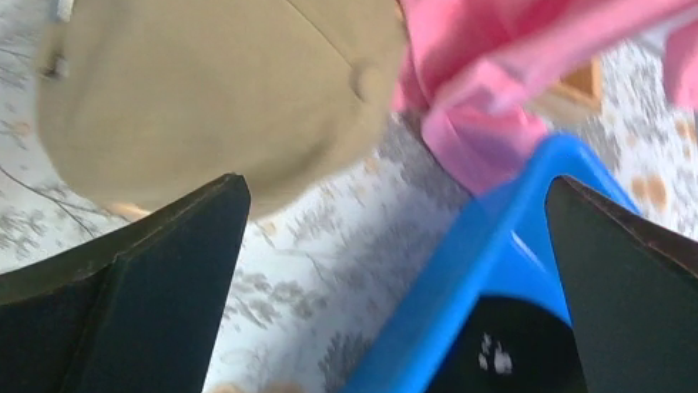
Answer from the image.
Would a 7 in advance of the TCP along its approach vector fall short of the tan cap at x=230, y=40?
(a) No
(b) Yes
a
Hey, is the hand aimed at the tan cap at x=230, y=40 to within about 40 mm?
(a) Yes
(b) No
b
